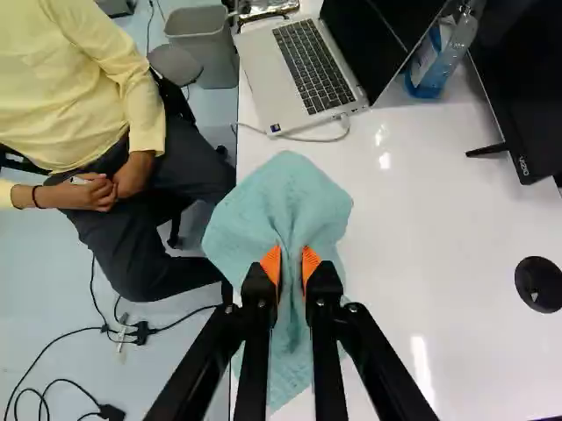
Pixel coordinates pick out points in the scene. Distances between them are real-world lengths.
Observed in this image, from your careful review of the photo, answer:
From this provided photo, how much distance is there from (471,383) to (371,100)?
0.508 m

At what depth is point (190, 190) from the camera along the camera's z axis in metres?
0.639

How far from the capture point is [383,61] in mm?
385

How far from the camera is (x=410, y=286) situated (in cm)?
33.4

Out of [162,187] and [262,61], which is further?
[162,187]

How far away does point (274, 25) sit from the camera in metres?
0.509

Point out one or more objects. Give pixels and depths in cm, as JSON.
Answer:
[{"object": "spray bottle", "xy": [441, 58], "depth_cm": 35.6}, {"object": "laptop", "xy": [307, 75], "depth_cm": 45.7}, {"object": "person", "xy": [105, 131], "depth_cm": 57.4}]

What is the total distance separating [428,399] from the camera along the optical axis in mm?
286

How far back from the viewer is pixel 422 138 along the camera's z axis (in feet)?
1.357

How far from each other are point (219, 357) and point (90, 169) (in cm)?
74.6

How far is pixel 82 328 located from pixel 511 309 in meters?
1.705

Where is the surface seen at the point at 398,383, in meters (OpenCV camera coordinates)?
(0.045, 0.068, 0.085)

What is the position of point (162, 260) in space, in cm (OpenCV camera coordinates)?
(-38.4, 12.6, 62.9)

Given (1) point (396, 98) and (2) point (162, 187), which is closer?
(1) point (396, 98)

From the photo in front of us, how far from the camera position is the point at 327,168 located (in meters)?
0.404

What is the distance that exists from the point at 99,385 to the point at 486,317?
5.192 feet

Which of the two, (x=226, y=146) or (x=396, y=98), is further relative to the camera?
(x=226, y=146)

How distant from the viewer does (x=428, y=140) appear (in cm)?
41.1
